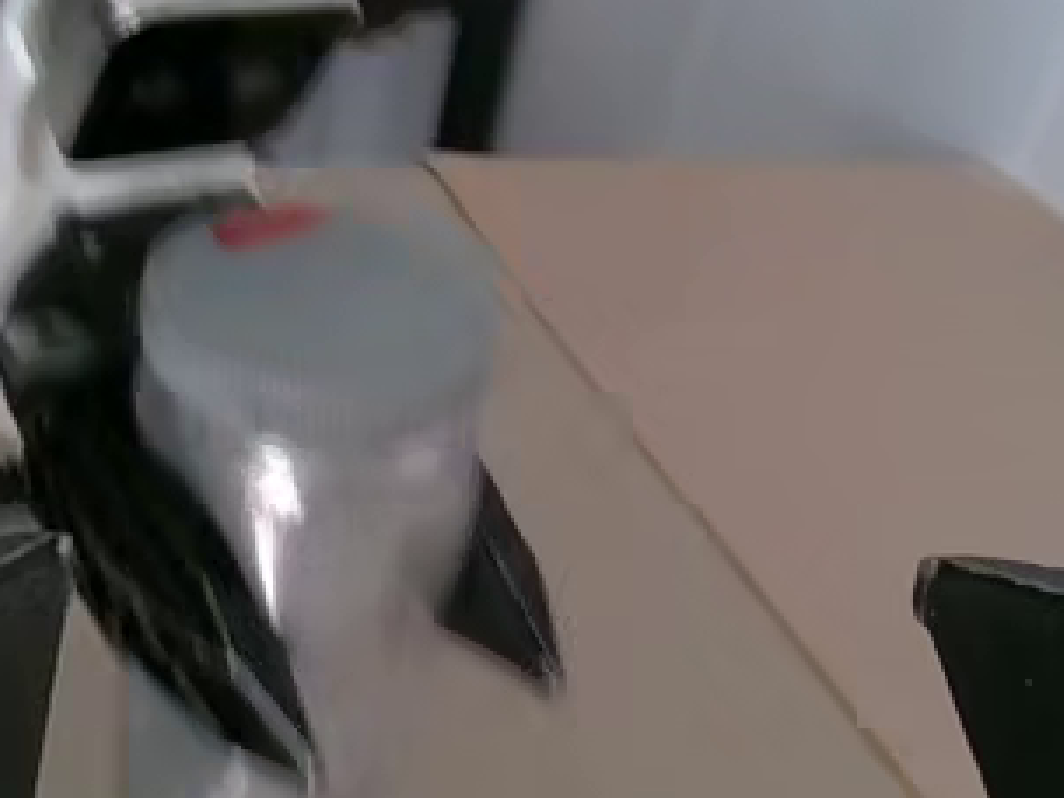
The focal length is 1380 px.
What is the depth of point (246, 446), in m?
0.17
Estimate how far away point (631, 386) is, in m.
0.59
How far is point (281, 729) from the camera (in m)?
0.18
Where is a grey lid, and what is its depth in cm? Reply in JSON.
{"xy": [295, 323], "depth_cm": 18.2}
